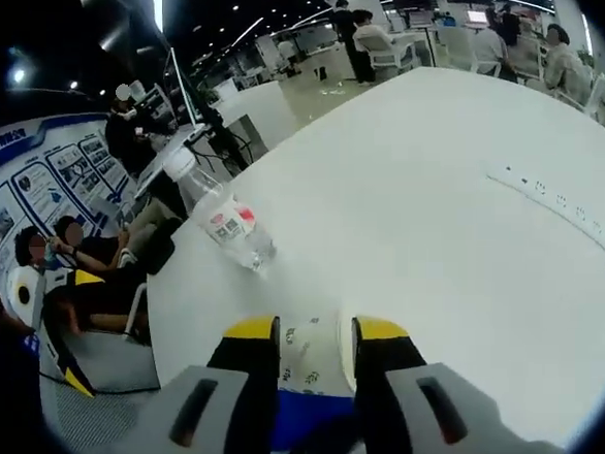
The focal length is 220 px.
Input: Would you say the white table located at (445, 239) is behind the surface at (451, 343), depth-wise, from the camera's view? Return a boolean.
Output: True
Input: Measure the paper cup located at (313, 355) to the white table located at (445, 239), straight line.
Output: Approx. 18.1 cm.
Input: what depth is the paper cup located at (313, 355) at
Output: Approx. 17.5 cm.
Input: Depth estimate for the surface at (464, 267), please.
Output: Approx. 17.2 cm.
